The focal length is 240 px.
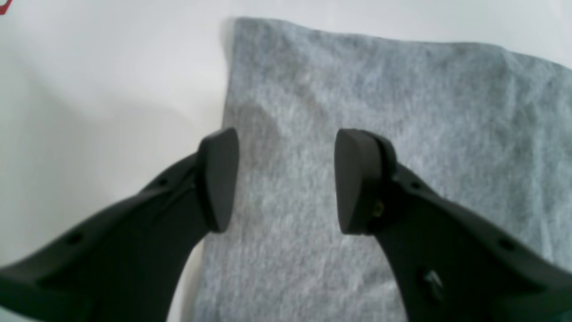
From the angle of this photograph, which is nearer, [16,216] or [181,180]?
[181,180]

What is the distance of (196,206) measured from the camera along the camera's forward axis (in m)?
0.086

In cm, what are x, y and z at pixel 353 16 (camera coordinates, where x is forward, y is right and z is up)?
(16.5, 4.3, 10.0)

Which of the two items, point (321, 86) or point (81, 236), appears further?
point (321, 86)

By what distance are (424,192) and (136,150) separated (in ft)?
0.532

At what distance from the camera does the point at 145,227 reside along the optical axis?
0.215ft

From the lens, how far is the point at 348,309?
0.458ft

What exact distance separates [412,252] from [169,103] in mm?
159

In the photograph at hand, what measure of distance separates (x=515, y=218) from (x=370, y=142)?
0.133 metres

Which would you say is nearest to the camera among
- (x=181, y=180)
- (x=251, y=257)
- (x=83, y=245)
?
(x=83, y=245)

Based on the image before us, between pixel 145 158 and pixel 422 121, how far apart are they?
0.179m

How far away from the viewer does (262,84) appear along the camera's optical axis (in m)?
0.159

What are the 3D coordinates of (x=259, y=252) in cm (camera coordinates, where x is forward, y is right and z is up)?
(14.3, -1.8, -5.2)

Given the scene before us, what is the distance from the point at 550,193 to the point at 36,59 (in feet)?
1.176

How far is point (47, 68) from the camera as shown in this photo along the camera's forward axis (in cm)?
16.8

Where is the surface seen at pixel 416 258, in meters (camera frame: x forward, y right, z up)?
(0.074, 0.038, -0.029)

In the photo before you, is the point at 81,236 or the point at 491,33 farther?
the point at 491,33

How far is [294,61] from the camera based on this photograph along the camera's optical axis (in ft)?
0.526

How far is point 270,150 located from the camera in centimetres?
15.3

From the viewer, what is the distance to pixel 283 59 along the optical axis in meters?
0.161

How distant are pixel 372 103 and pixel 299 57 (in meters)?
0.057

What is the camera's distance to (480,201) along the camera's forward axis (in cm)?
14.9

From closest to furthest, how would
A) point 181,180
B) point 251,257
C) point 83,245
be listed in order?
point 83,245, point 181,180, point 251,257
